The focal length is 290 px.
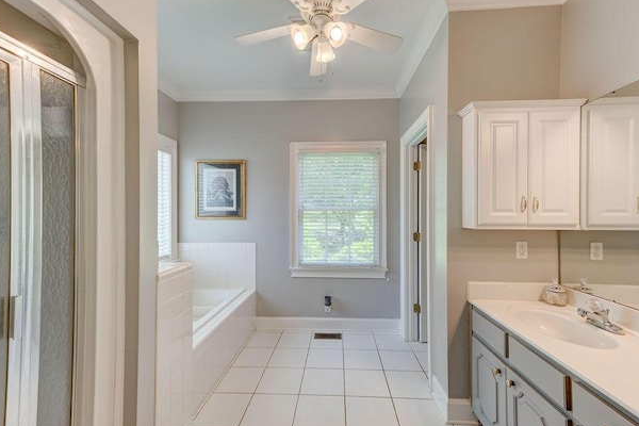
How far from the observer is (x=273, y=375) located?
239 cm

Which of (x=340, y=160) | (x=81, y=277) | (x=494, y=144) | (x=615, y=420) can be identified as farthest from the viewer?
(x=340, y=160)

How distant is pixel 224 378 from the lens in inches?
92.5

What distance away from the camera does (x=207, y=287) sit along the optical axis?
3.44 meters

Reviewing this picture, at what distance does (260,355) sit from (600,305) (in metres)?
2.53

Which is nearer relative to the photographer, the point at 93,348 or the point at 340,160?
the point at 93,348

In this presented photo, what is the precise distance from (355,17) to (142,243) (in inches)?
81.2

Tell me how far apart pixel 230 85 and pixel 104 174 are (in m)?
2.42

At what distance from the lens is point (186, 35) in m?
2.35

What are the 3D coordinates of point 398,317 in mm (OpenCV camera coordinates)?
(903, 1191, 3274)

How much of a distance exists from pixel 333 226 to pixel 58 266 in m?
2.54

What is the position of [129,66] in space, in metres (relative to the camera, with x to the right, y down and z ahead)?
(-0.77, -0.60, 1.20)

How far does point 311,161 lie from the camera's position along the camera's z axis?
3.33 m

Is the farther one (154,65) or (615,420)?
(154,65)

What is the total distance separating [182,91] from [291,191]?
1679 millimetres

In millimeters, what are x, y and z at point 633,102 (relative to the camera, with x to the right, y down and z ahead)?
(1575, -553, 1431)

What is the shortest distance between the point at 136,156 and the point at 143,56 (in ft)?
1.39

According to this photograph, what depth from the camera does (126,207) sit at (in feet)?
3.96

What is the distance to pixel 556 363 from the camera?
3.71ft

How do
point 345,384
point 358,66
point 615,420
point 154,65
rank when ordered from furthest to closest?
point 358,66, point 345,384, point 154,65, point 615,420

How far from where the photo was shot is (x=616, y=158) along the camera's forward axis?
1.52m

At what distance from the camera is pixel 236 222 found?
340cm

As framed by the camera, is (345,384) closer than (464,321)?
No
